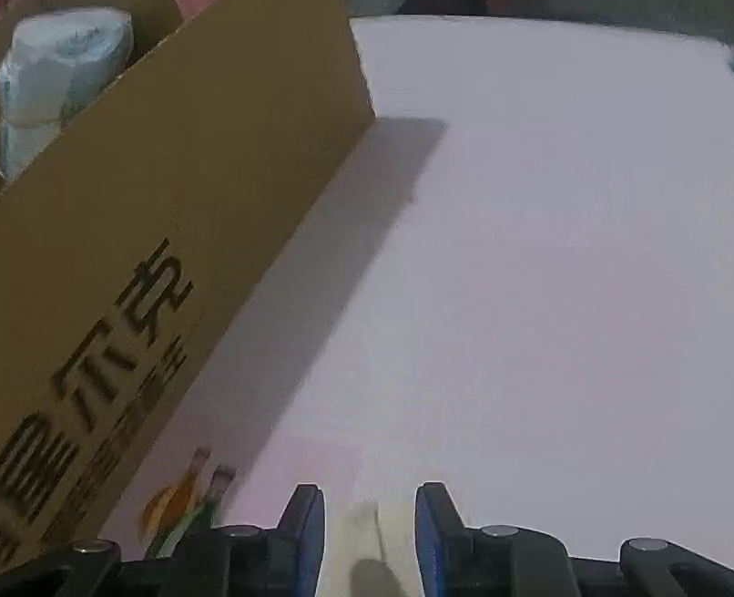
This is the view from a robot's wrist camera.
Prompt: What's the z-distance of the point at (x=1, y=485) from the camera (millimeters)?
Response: 171

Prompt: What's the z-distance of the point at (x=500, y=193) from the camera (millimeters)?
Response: 277

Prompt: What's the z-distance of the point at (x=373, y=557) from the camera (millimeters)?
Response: 183

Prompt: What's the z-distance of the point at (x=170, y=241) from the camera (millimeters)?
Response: 224

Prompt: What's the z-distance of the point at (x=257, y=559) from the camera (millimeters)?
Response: 88

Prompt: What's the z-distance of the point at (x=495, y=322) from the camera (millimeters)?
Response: 232

